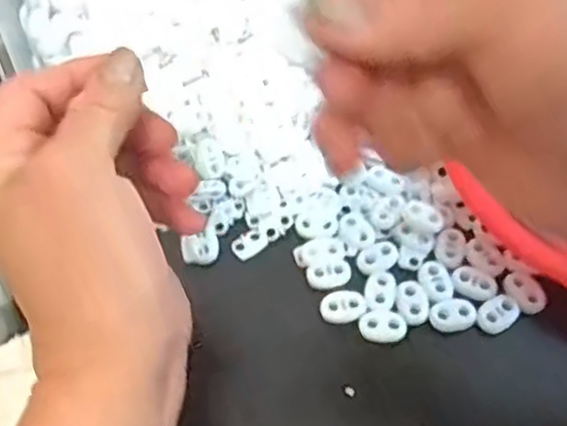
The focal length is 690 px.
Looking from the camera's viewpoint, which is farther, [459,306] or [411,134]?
[459,306]

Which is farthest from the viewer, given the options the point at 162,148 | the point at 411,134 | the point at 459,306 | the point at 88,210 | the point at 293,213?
the point at 293,213

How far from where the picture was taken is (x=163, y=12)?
1.328ft

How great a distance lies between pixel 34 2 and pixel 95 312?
0.846 ft

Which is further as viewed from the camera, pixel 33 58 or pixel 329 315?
pixel 33 58

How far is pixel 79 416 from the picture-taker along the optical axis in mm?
203

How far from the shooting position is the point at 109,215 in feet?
0.71

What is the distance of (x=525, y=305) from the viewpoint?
1.111 feet

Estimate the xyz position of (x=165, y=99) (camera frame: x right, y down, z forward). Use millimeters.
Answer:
(-68, -65, 398)

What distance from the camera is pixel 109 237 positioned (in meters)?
0.21

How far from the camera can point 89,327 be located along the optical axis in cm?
20.7

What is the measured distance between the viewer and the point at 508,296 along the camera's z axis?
34.0 centimetres

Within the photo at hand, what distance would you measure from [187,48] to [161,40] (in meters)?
0.02

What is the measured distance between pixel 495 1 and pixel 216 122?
0.22 m

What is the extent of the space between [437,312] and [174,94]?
0.19 m

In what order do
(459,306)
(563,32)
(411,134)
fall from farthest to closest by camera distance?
(459,306) → (411,134) → (563,32)

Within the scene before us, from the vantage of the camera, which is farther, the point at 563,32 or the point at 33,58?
the point at 33,58

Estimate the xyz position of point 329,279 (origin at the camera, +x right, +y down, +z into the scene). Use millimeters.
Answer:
(23, 34, 347)

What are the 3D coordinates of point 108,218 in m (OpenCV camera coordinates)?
(-0.056, 0.002, 0.217)

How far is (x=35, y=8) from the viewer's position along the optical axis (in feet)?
1.30

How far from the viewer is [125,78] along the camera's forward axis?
251mm

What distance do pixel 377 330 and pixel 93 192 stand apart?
169 millimetres

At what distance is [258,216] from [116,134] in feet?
0.49
